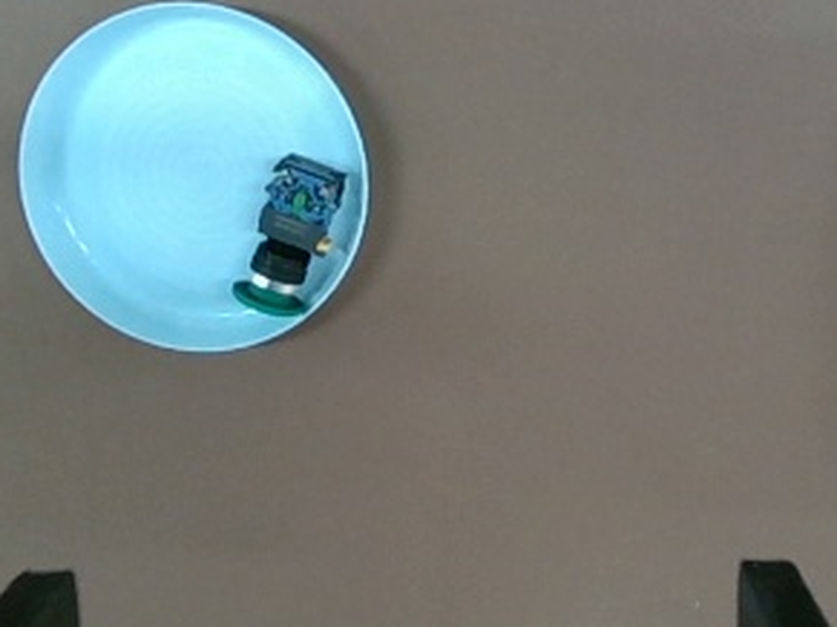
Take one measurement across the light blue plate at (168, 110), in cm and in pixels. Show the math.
Real size ≈ 18.3 cm
Edges: (194, 4), (194, 349)
Apparent size = 349 - 4 = 345 px
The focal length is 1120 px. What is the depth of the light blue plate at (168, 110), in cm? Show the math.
Depth = focal length · real size / apparent size = 1120 · 18.3 / 345 = 59.4 cm
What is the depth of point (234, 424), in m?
0.620
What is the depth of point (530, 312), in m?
0.594
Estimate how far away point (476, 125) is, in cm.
57.8
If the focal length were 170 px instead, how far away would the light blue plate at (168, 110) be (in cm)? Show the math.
Depth = focal length · real size / apparent size = 170 · 18.3 / 345 = 9.0 cm
